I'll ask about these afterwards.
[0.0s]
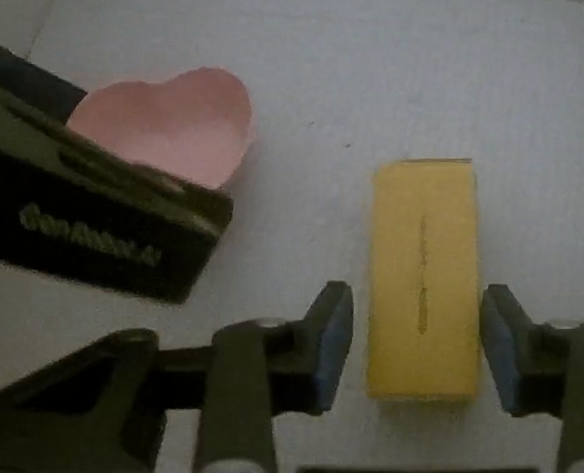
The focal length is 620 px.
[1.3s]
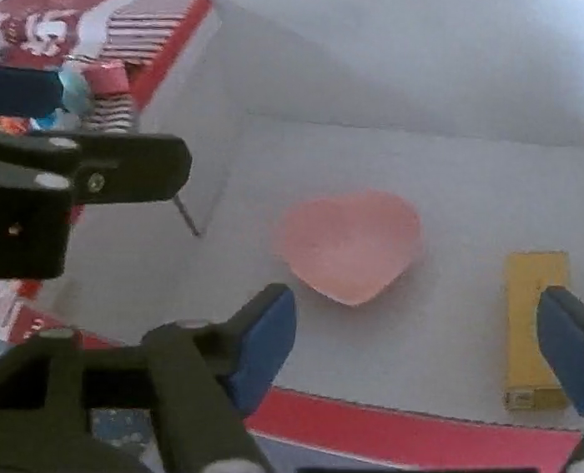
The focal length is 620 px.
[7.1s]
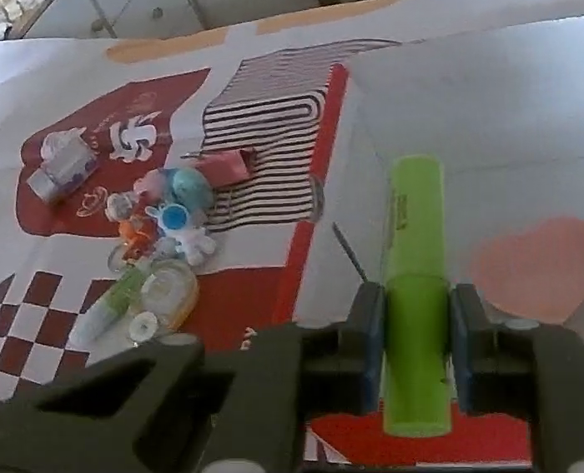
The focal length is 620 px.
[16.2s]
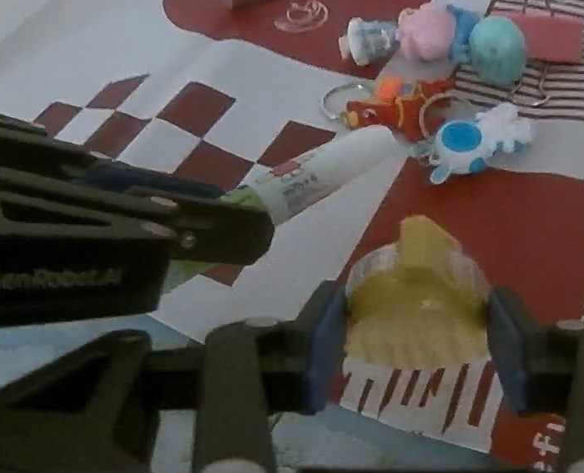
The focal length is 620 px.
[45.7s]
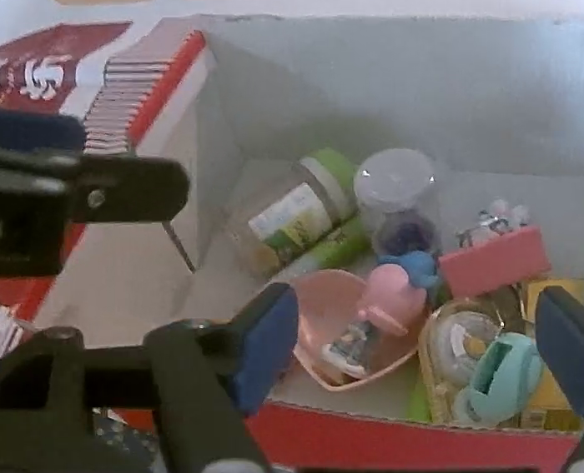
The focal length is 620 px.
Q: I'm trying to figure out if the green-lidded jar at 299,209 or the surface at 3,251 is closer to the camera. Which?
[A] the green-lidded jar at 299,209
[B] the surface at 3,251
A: B
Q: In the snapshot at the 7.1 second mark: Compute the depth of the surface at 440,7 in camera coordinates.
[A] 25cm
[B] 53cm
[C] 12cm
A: B
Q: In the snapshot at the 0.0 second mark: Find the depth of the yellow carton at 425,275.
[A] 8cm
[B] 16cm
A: B
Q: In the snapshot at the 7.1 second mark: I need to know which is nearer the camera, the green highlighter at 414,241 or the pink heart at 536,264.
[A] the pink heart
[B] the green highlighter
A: B
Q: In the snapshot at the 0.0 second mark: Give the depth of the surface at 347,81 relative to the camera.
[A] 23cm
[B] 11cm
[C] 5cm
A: A
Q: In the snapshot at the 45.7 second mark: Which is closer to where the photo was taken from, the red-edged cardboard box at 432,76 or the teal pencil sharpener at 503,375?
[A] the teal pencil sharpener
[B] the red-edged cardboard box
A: A
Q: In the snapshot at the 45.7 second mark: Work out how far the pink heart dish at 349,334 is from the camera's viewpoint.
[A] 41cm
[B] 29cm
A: B
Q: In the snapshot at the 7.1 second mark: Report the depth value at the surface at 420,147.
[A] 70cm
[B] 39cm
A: B
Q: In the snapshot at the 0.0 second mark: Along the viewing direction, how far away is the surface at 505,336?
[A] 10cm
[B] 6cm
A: A
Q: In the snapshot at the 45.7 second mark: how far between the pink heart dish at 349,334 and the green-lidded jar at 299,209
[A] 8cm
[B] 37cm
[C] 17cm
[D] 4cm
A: A
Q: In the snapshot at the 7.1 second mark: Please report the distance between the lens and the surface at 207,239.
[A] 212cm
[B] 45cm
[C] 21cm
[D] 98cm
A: B
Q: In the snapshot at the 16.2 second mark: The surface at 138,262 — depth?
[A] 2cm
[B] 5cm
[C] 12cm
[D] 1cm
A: C
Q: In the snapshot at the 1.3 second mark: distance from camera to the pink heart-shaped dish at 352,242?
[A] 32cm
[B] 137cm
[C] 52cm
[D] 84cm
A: A
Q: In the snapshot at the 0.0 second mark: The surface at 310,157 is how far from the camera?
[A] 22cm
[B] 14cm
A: A
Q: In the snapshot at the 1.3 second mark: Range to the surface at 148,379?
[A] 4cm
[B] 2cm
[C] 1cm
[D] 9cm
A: D
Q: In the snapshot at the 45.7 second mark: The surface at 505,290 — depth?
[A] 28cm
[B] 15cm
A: A
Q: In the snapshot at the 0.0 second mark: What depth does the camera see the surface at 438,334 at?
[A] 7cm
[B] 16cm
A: B
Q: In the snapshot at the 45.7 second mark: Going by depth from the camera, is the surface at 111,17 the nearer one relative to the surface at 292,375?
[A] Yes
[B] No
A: B
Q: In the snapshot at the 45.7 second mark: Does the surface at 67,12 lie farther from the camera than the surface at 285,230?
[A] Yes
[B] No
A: A
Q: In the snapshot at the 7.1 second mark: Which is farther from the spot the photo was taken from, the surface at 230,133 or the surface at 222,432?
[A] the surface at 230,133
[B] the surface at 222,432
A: A
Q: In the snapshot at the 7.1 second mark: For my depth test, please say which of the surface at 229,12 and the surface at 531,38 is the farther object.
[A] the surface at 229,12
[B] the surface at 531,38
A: A
